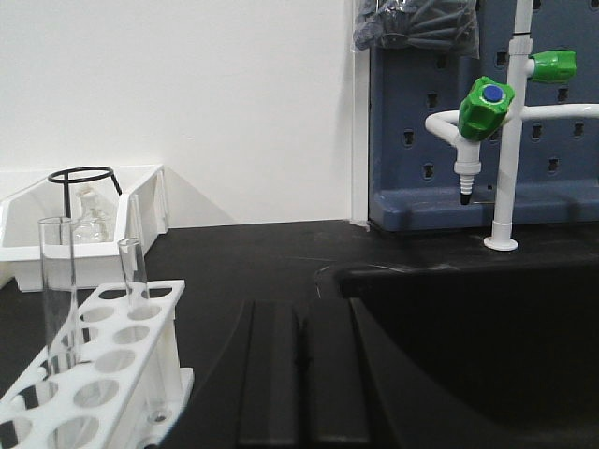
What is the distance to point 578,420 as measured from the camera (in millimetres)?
666

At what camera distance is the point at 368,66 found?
0.72 m

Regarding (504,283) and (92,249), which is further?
(504,283)

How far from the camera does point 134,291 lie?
331mm

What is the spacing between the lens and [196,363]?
434 millimetres

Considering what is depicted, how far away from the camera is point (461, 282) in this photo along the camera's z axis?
0.60 meters

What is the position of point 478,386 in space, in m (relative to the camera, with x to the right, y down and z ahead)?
(0.245, 0.243, 0.649)

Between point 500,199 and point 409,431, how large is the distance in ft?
2.08

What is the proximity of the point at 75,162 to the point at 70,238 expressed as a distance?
53.4cm

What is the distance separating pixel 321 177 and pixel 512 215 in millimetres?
297

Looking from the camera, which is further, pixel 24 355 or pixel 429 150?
pixel 429 150

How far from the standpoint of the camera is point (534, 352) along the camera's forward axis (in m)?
0.64

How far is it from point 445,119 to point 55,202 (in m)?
0.56

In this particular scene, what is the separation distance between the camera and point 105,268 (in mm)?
573

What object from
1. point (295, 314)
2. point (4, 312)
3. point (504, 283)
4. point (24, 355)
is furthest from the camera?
point (504, 283)

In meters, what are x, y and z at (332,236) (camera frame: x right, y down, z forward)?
(0.050, 0.039, 0.729)

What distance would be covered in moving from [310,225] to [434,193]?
210 mm

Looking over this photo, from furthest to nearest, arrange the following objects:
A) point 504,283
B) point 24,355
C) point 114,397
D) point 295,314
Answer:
1. point 504,283
2. point 24,355
3. point 114,397
4. point 295,314

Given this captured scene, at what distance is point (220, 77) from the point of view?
2.376 ft

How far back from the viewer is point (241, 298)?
550 millimetres

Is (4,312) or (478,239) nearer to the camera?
(4,312)

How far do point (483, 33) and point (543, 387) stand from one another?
519 millimetres

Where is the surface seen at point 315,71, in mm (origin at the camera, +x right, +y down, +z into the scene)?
(23, -220, 731)
